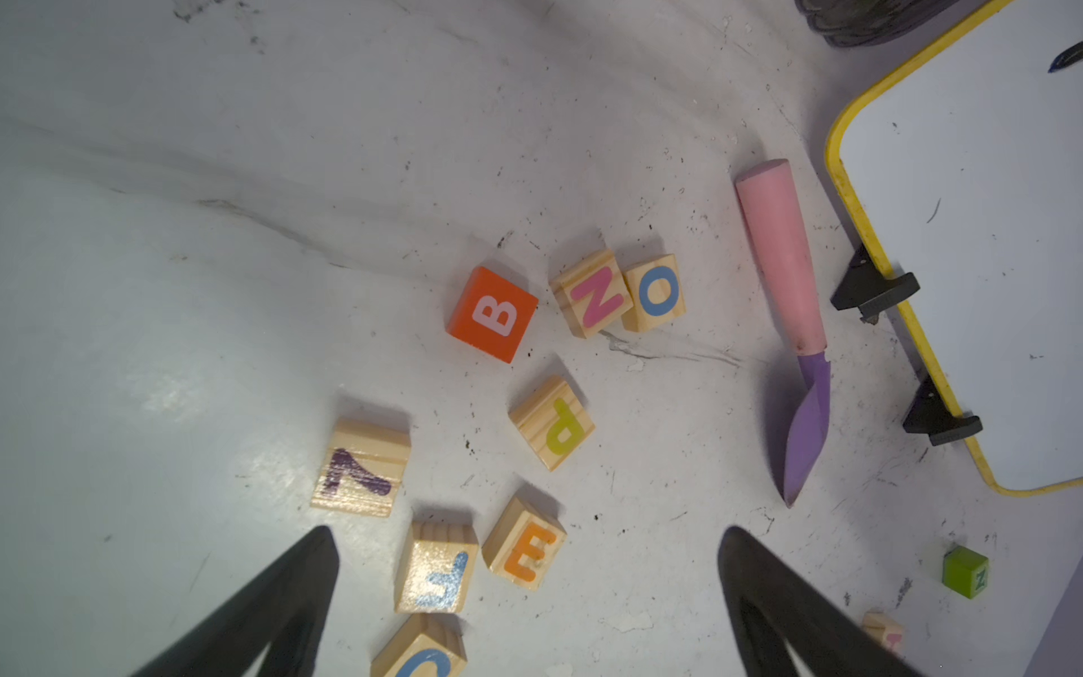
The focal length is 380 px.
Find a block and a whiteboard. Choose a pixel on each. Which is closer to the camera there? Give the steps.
Block: pixel (494, 311), depth: about 15.9 cm
Whiteboard: pixel (960, 153), depth: about 20.3 cm
Comparison: 15.9 < 20.3
Closer: block
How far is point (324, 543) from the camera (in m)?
0.089
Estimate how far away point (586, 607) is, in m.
0.211
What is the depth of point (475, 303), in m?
0.156
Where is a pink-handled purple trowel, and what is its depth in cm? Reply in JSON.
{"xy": [765, 184], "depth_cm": 20.0}
